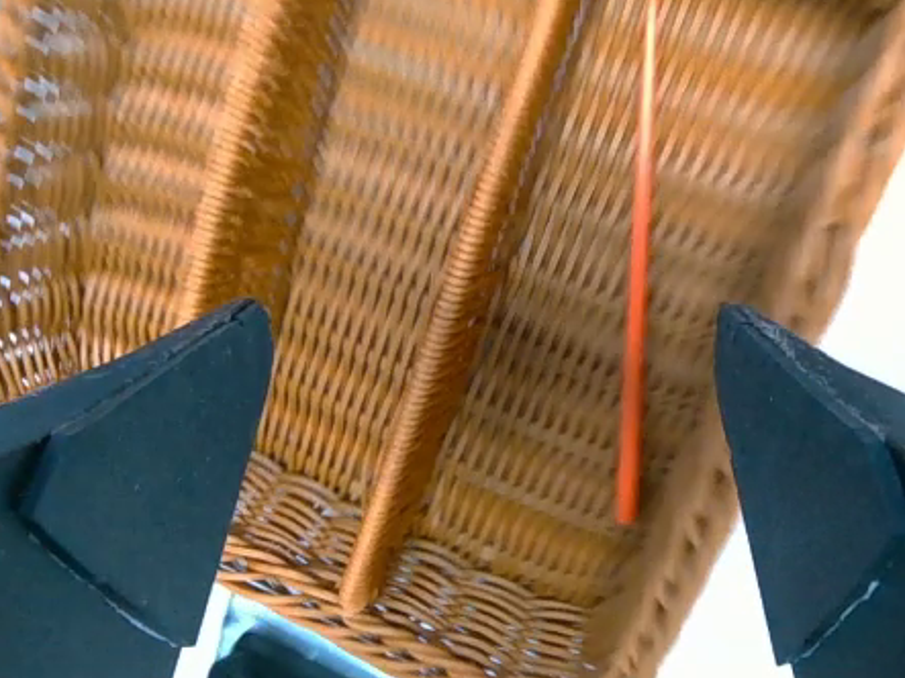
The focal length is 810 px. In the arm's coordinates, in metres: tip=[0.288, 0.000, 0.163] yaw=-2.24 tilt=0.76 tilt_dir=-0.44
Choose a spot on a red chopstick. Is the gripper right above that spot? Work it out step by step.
Red chopstick: at (640, 248)
Spot straight below the gripper: (592, 221)
Gap right in the image ≈ 0.018 m
Gap up in the image ≈ -0.008 m
Image right, in the arm's axes = (cos(yaw), sin(yaw)) = (cos(-2.24), sin(-2.24)) = (-0.620, -0.784)
Image up, in the arm's axes = (-sin(yaw), cos(yaw)) = (0.784, -0.620)
Move = gap right * image right + gap up * image up = 0.018 * (-0.620, -0.784) + (-0.008) * (0.784, -0.620) = (-0.017, -0.009) m
Goal = tip + move = (0.288, 0.000) + (-0.017, -0.009) = (0.271, -0.009) m
Length of the move = sqrt((-0.017)^2 + (-0.009)^2) = 0.019 m
Lined up (within 0.02 m)? 0.019 < 0.02, so yes
